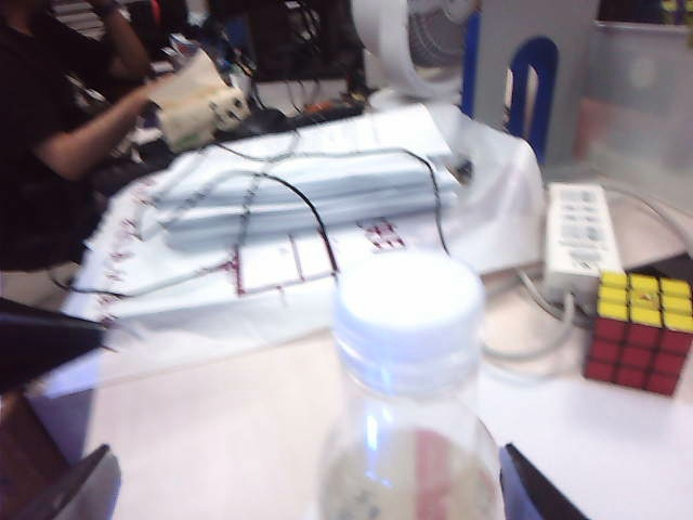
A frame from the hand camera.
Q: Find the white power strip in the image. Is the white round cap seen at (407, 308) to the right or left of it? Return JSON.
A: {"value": "left"}
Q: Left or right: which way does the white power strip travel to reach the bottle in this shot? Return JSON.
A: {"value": "left"}
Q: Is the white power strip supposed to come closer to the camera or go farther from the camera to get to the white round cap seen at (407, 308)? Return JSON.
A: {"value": "closer"}
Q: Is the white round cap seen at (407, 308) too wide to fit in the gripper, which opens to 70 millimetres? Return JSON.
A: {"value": false}
